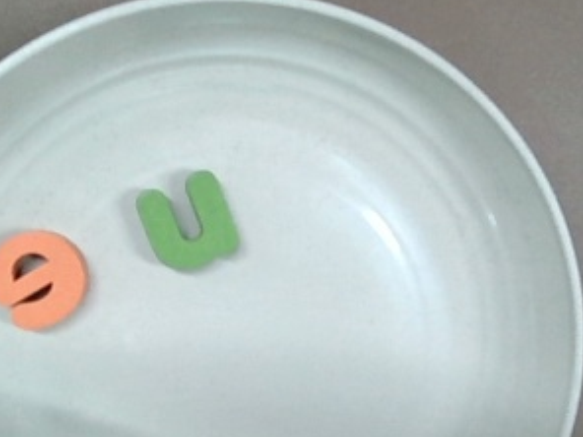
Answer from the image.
Range to point (357, 197), in centimeters? A rough figure will do. Number only.
22
30 cm: is point (355, 201) farther than that from the camera?
No.
How far away from the viewer does point (260, 73) sit, in centimeters? A rough figure will do. Number only.
21
distance from camera to point (207, 386), in centimeters? A rough figure will do. Number only.
22
I want to know how far point (154, 117) is from the camera. I need it in centimeters. A rough figure will do. Number only.
21
Please estimate how far point (154, 117) lies from point (260, 73). I need it in centimeters. A rough figure will do. Number only.
3
Estimate the camera's range to point (562, 123). I need it in centimeters. A rough figure will do. Number only.
24
